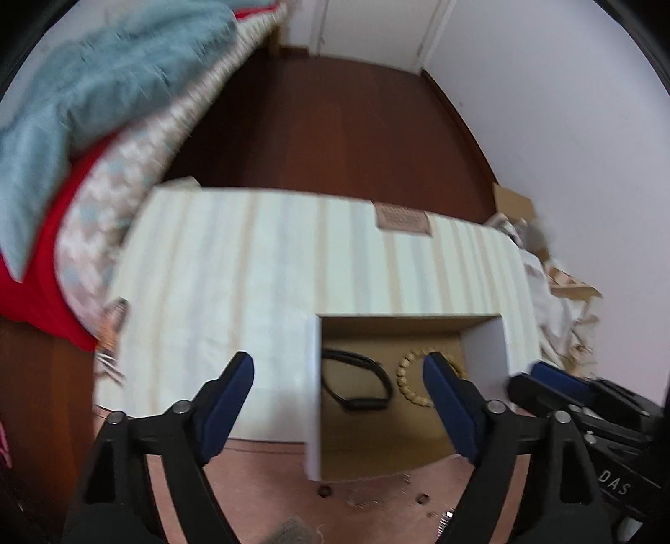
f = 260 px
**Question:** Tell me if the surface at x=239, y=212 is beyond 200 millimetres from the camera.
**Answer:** yep

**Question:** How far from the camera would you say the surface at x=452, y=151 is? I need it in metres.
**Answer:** Estimated at 1.158 metres.

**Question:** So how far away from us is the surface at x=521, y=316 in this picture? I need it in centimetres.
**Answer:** Maybe 29.7 centimetres.

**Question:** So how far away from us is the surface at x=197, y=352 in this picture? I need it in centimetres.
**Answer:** Its depth is about 21.6 centimetres.

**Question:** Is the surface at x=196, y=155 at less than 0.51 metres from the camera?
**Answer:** nope

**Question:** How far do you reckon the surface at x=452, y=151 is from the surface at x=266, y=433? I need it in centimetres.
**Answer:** It's about 145.8 centimetres.

